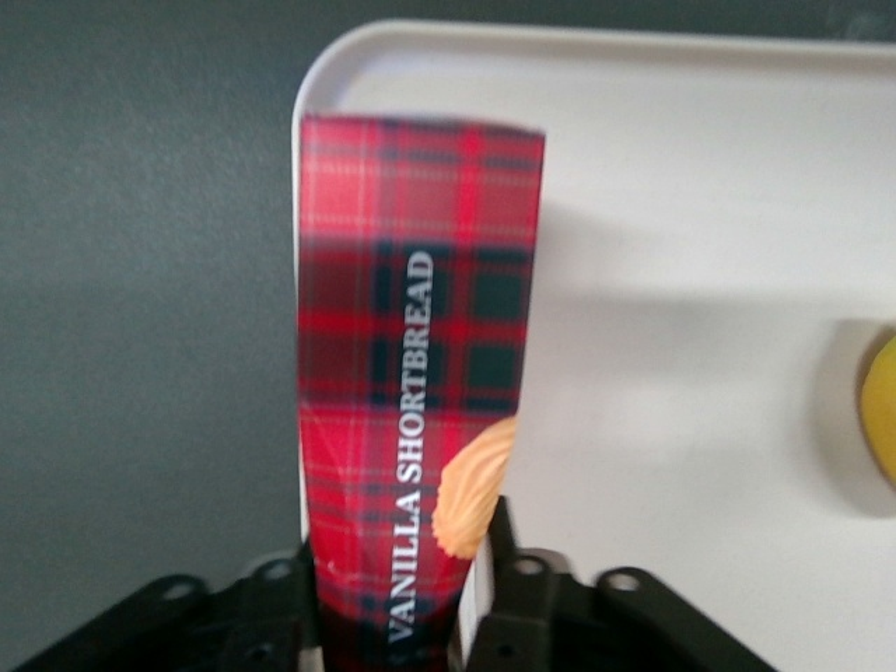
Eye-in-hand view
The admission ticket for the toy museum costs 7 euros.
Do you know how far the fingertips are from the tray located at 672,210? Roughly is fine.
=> Straight-line range from the fingertips to the tray located at 672,210: 6 inches.
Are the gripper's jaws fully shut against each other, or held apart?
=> Held apart, around a box
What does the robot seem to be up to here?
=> It seems to be picking up or placing a packaged item at the edge of a white tray.
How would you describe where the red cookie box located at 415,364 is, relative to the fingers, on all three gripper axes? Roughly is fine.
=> To land the fingertips on the red cookie box located at 415,364, translate the gripper 0 inches to the right, 2 inches up and 2 inches back.
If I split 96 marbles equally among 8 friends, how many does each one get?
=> Each friend gets 12 marbles.
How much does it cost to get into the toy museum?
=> 7 euros
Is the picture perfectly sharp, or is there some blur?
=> Slightly blurry
